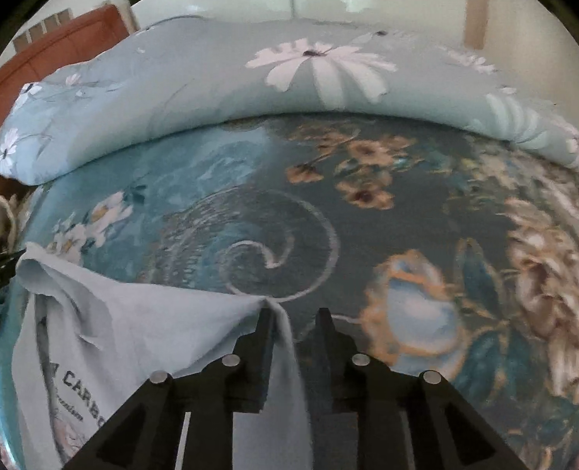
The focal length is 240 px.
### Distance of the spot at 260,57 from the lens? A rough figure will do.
10 in

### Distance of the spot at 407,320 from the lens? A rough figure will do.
5 in

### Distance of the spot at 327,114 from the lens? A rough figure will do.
10 in

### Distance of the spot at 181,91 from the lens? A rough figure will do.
10 in

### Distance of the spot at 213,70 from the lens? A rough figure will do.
10 in

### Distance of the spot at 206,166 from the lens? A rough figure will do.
9 in

